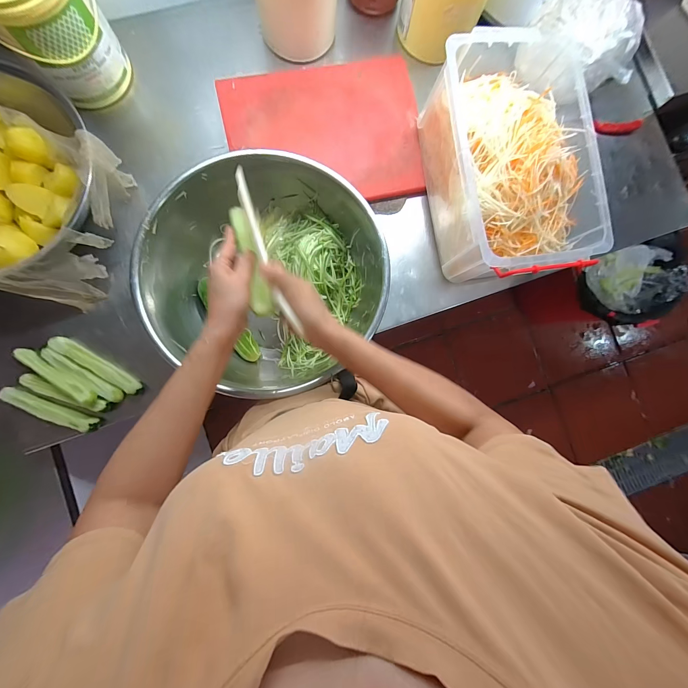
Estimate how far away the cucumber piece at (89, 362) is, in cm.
56.5
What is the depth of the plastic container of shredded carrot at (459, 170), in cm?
55.3
